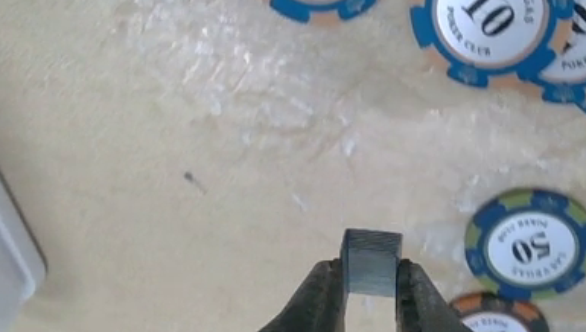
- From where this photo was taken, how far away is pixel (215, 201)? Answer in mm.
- 214 mm
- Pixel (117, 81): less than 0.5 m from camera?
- yep
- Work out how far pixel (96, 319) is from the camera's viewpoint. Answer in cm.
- 25.3 cm
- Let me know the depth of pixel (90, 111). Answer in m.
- 0.208 m
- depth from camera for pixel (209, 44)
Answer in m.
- 0.188 m
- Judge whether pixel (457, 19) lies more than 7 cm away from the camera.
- yep
